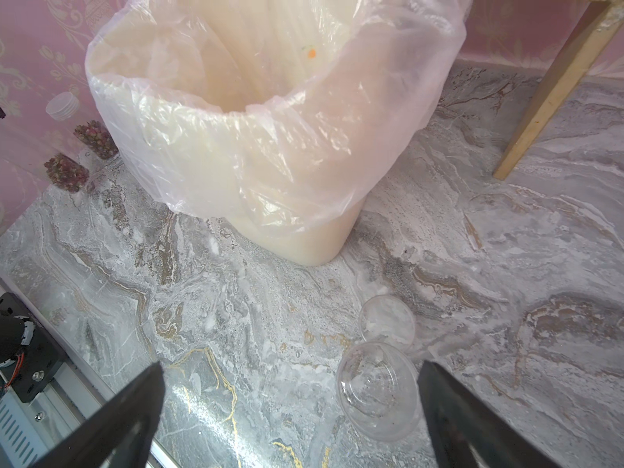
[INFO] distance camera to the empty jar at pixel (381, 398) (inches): 11.9
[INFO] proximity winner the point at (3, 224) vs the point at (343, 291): point at (343, 291)
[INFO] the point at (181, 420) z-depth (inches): 12.4
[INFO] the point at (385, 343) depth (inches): 12.8
